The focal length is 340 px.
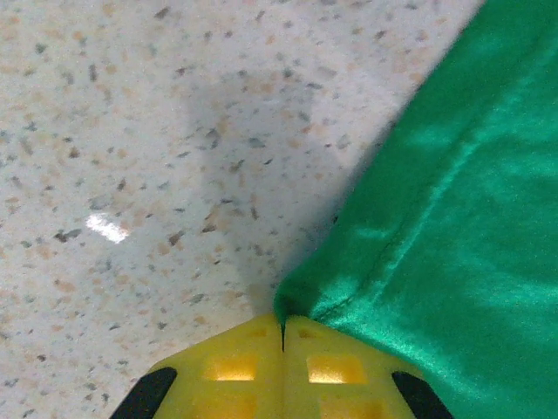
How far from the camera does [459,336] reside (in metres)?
0.100

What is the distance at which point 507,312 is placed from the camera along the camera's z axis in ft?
0.325

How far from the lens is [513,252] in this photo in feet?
0.310

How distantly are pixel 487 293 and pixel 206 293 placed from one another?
0.080m

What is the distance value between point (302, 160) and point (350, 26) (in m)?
0.032

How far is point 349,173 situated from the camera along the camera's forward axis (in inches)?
3.37

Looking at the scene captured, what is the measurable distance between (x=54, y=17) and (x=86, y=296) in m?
0.065

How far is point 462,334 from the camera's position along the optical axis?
0.100 m

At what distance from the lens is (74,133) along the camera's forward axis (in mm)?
77

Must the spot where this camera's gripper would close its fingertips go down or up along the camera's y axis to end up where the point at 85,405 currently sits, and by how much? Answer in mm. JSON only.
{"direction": "down", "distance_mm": 22}

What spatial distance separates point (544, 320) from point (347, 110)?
87 millimetres

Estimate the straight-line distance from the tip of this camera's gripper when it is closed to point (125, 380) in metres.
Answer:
0.047

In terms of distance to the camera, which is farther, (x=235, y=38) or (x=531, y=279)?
(x=531, y=279)

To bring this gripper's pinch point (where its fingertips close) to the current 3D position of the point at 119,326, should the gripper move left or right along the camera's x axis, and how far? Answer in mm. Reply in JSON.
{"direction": "left", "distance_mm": 44}

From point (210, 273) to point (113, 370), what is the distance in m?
0.040

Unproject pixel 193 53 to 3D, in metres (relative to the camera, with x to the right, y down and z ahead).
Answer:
(-0.019, -0.035, 0.075)

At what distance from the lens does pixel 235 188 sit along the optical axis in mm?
84

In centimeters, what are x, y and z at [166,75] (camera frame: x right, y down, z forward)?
(-2.5, -3.0, 7.6)

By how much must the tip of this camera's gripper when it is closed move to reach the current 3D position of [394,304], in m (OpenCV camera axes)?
(0.031, -0.008, 0.001)

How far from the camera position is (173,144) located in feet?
0.262

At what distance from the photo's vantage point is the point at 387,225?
0.292ft

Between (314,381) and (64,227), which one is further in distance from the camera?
(64,227)

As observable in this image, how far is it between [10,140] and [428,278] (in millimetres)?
110

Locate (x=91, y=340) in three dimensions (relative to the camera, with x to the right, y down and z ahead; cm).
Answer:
(-5.1, 3.6, 9.1)

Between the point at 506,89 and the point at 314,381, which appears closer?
the point at 314,381
